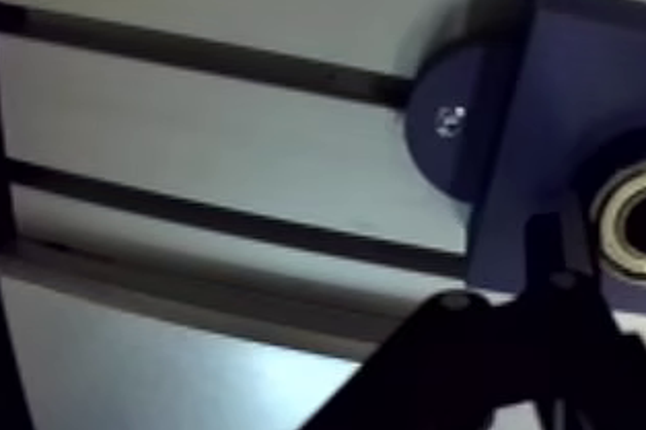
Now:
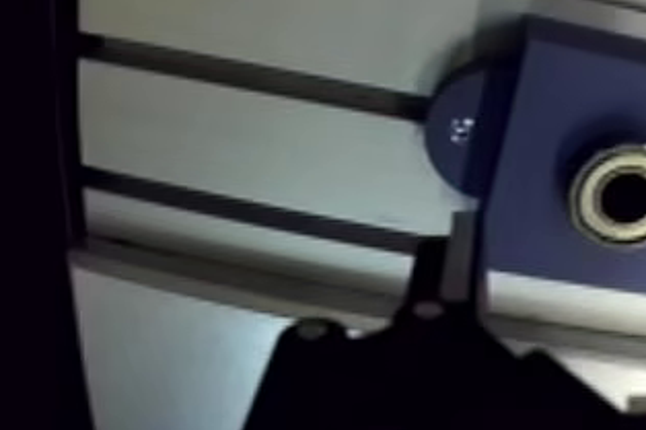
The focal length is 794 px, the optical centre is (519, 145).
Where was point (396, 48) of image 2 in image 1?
[370, 18]
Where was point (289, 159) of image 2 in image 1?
[243, 153]
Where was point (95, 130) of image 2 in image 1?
[19, 118]
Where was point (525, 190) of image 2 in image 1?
[530, 197]
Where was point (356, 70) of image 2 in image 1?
[323, 46]
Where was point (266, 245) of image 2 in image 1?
[221, 253]
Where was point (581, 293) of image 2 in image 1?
hidden
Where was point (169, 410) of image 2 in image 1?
out of view
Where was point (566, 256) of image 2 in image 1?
hidden
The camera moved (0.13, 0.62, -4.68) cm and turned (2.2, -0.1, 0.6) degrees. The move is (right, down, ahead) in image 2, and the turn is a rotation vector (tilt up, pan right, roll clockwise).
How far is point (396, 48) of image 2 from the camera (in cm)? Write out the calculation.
In image 1: (370, 18)
Lens distortion: small
With the camera's turn undone = (370, 18) rotated by (-2.2, 0.1, -0.6) degrees = (371, 51)
Parallax in x = 371 - 396 = -25 px
Pixels from centre = 371 - 519 = -148 px
Depth = (focal length · move right - pixels from centre · move ahead) / parallax = (794 · 0.13 - (-148) · (-4.68)) / (-25) = (103.22 - 692.64) / (-25) = -589.42 / (-25) = 23.6 cm
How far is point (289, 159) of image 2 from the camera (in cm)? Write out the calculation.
In image 1: (243, 153)
Lens distortion: too large to triangulate
Estimated depth ≈ 25.2 cm
